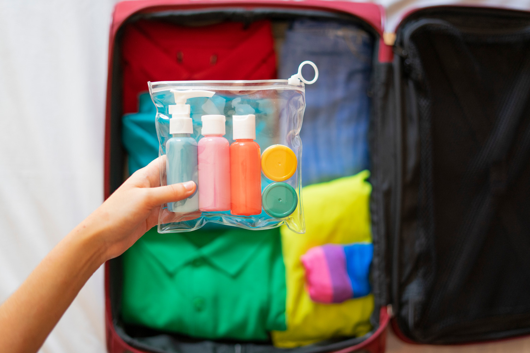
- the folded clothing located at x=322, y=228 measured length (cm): 28.3
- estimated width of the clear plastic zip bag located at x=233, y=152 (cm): 17.4
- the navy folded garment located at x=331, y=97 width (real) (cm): 15.1
